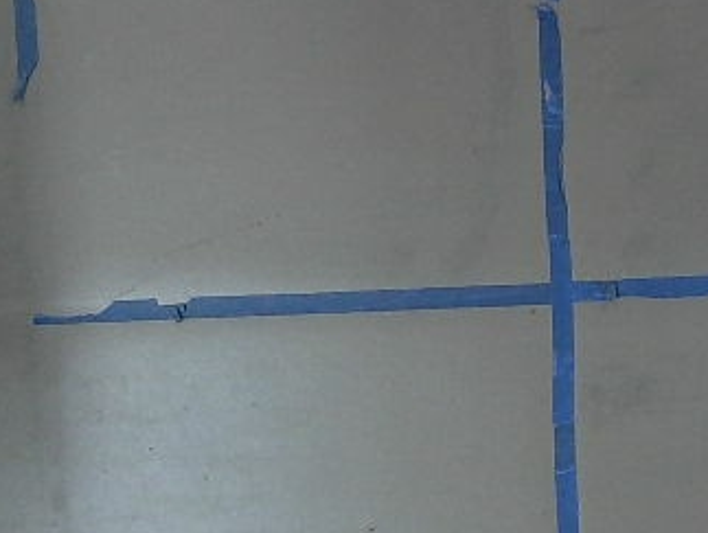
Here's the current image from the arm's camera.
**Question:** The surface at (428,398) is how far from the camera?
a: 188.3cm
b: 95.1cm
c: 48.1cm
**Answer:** c

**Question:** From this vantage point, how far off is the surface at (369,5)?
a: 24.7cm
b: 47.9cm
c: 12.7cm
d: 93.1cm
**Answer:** b

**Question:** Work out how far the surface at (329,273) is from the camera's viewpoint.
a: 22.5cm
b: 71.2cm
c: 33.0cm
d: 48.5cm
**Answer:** d

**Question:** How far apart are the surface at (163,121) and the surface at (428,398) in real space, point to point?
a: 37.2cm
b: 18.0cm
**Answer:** b

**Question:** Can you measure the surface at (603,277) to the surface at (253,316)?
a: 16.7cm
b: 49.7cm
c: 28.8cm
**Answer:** a

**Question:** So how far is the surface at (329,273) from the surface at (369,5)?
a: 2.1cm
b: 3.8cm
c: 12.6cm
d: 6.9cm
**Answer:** c

